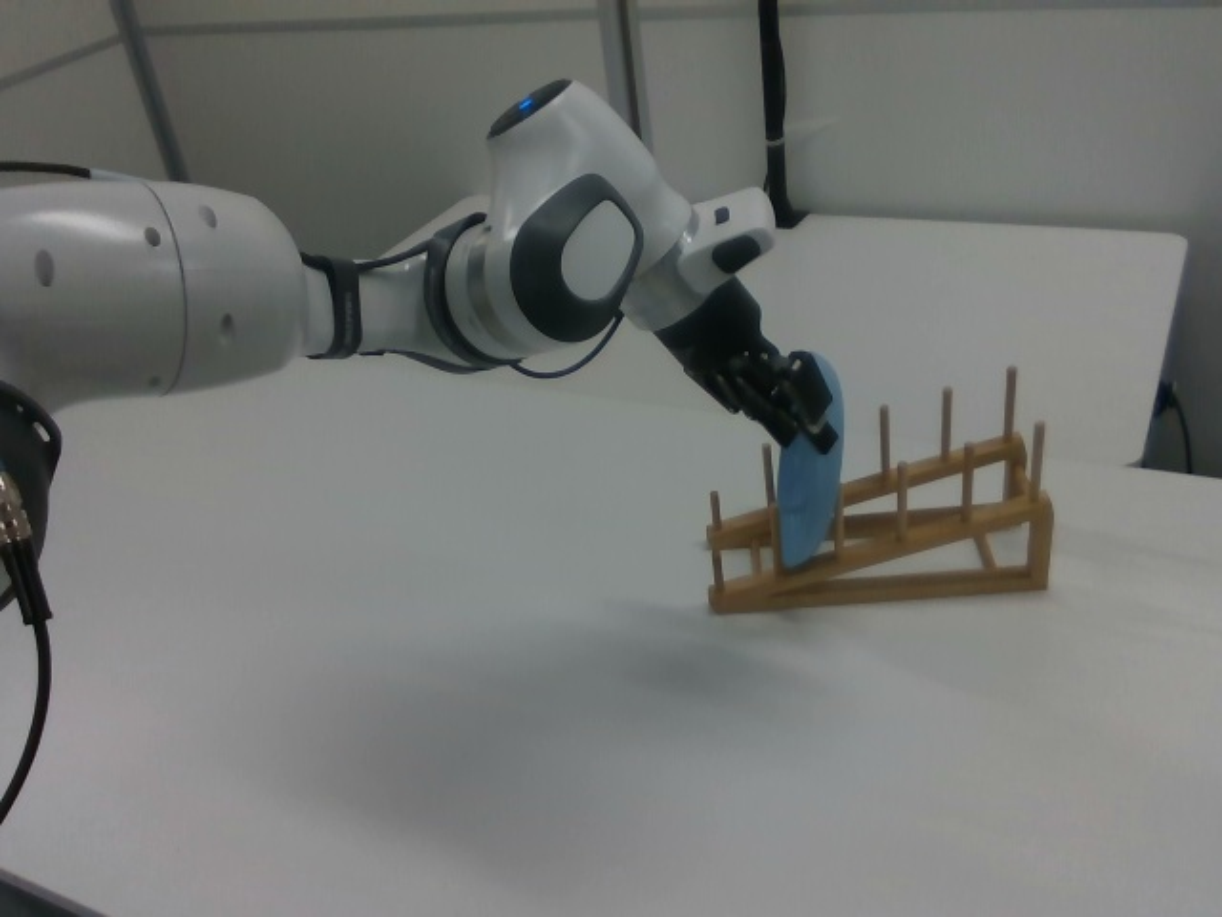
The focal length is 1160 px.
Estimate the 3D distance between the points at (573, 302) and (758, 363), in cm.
19.0
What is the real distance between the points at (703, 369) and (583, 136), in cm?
20.1
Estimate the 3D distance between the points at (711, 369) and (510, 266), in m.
0.204
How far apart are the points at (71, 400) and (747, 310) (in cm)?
47.1
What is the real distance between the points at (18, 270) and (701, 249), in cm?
43.6
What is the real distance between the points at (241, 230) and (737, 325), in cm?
38.3
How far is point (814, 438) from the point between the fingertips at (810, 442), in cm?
3.5
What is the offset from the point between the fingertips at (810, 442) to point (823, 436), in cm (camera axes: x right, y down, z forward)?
0.4, -0.4, -4.0
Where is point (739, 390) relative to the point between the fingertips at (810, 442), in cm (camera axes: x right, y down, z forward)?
-6.1, -4.1, -2.7
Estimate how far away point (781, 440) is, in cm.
95.9
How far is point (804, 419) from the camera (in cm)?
88.5
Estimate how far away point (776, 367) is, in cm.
85.9
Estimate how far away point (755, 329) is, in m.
0.856
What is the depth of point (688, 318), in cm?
85.3
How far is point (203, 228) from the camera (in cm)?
57.0
